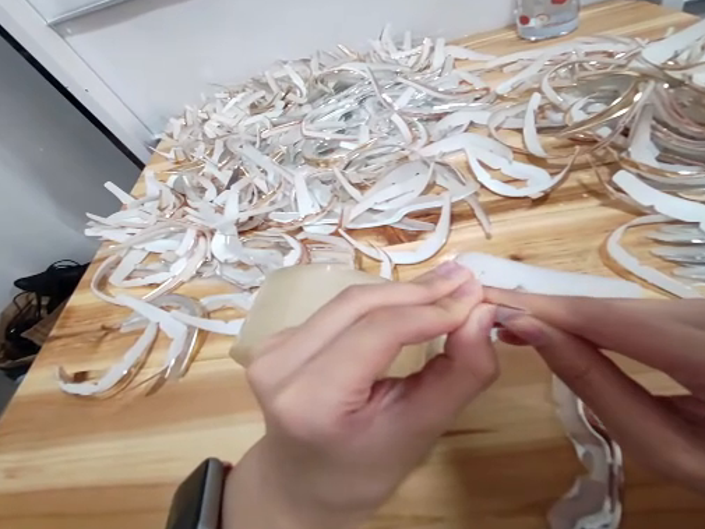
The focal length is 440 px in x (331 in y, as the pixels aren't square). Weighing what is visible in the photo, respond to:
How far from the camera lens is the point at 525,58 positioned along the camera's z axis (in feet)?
1.743

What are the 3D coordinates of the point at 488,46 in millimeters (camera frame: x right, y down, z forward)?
(205, -429, 594)

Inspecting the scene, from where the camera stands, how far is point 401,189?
42.2 centimetres

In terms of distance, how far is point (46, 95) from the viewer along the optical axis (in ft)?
3.217

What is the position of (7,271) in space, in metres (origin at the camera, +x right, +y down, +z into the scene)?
(-1.037, 0.031, 1.274)

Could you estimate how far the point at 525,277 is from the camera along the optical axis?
0.777 ft

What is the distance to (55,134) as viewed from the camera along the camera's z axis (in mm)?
1058

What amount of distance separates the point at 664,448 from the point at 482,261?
0.104 metres

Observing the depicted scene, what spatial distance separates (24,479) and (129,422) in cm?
7.7

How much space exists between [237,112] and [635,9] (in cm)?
61.0

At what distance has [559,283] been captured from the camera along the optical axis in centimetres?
23.9

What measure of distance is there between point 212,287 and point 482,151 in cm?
30.6

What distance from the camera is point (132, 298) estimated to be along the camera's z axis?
1.298ft

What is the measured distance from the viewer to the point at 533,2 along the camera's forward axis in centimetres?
52.1

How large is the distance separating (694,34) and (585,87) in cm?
10.6

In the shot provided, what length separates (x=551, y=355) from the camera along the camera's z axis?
0.164m

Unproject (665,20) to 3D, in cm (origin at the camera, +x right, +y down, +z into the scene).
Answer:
(41.8, -43.2, 54.4)
